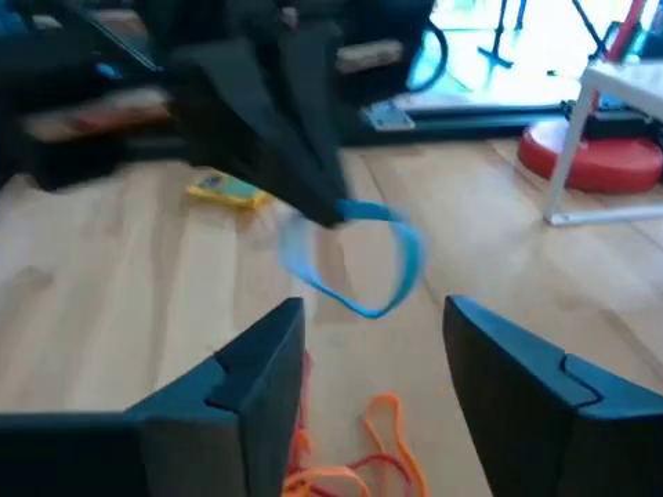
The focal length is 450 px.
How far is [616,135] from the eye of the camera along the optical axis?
0.48 meters

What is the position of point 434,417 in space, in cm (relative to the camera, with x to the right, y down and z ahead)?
(5.6, 9.2, 24.3)

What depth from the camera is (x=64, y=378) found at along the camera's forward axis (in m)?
0.27

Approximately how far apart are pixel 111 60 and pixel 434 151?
41.5cm

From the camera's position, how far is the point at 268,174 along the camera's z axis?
0.17m

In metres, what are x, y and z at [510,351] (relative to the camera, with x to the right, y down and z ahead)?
(0.031, 0.018, 0.076)

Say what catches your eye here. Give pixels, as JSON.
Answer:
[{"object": "blue rubber band", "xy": [365, 262]}]

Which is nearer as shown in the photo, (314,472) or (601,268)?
(314,472)

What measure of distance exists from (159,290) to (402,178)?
0.26 meters

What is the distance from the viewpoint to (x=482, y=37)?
3839mm

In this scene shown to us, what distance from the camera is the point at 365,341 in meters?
0.29

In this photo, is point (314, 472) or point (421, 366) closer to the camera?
point (314, 472)

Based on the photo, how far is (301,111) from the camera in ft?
0.54

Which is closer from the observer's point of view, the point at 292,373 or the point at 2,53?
the point at 292,373

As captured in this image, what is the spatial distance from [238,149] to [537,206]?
34.2cm

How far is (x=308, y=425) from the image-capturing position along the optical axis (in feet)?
0.79

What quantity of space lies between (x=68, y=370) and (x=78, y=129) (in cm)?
16.4

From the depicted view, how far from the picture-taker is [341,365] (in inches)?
10.72
